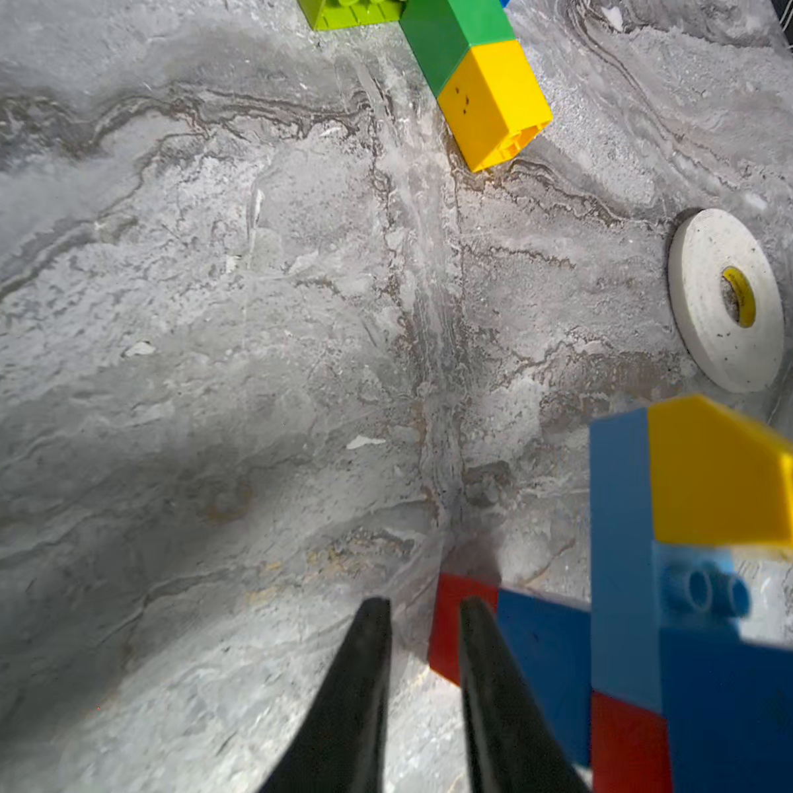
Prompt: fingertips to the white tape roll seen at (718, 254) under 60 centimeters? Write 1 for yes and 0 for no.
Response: 1

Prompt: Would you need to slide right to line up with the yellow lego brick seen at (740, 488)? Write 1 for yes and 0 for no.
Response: 1

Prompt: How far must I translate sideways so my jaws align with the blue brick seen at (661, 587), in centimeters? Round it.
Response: 5 centimeters to the right

